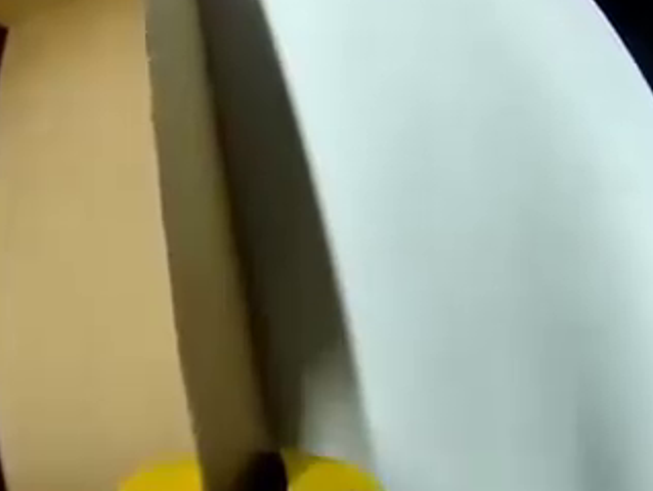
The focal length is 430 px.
- estimated depth of the white table at (477, 217): 16.5 centimetres.
- foreground pick, the point at (244, 273) vs the point at (256, 35): The point at (244, 273).
- the point at (105, 389) observed depth: 14.3 centimetres.
- dist the point at (394, 205) to the white table at (477, 217): 3.5 centimetres.
- direct distance the point at (105, 389)–the point at (314, 242): 9.9 centimetres.
